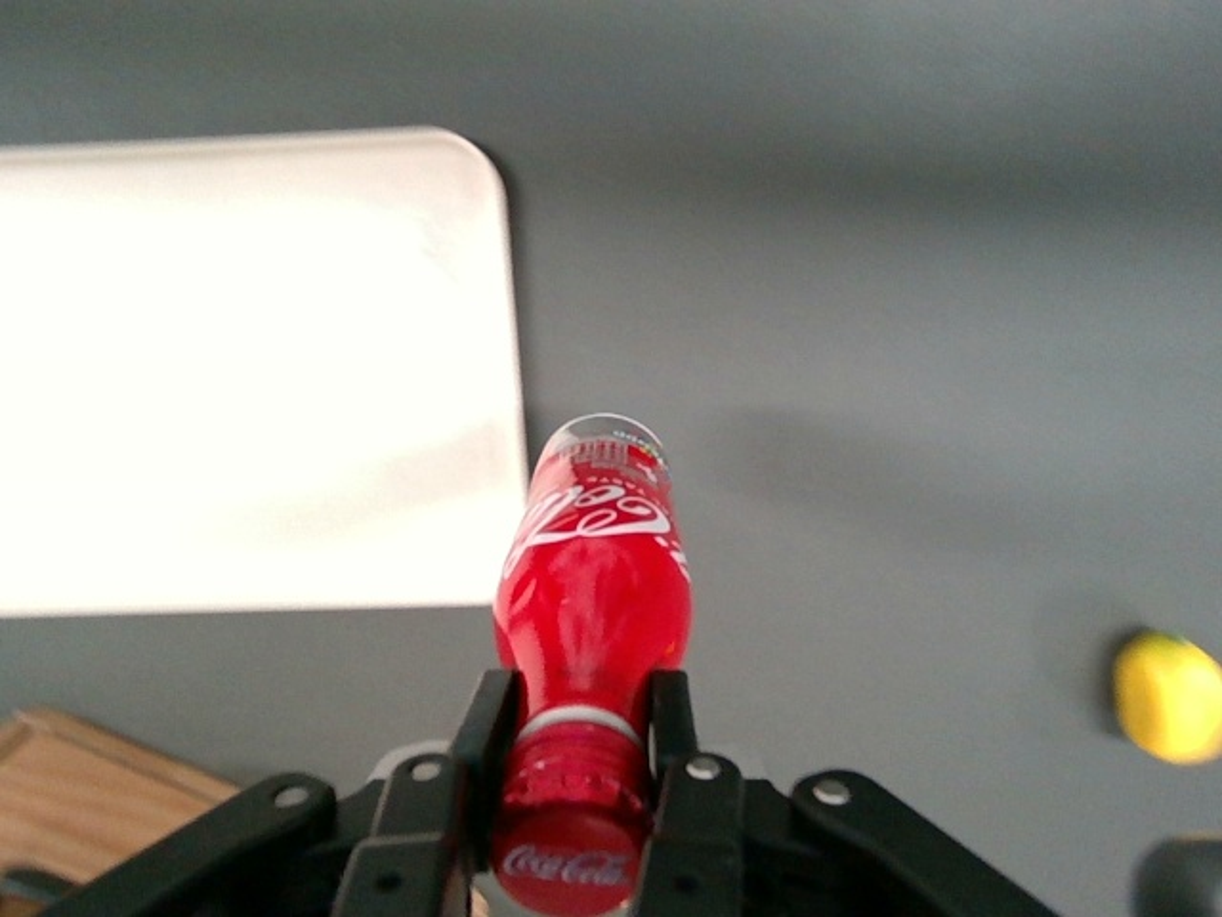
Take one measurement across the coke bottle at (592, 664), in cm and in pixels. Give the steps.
Real size ~ 3.8 cm
Edge pixels: (503, 664), (680, 664)
Apparent size = 680 - 503 = 177 px
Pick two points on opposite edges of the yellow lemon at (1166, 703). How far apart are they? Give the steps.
Real size ~ 7.4 cm
Edge pixels: (1166, 635), (1166, 761)
Apparent size = 761 - 635 = 126 px
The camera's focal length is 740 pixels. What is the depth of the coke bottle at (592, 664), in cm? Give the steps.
Depth = focal length * real size / apparent size = 740 * 3.8 / 177 = 15.9 cm
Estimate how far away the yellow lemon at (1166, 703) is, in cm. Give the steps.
Depth = focal length * real size / apparent size = 740 * 7.4 / 126 = 43.5 cm
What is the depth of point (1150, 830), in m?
0.501
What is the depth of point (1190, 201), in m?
0.385
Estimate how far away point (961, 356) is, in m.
0.408
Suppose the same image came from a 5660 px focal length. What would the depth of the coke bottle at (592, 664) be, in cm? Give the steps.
Depth = focal length * real size / apparent size = 5660 * 3.8 / 177 = 121.5 cm
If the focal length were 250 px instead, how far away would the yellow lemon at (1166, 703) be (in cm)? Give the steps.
Depth = focal length * real size / apparent size = 250 * 7.4 / 126 = 14.7 cm
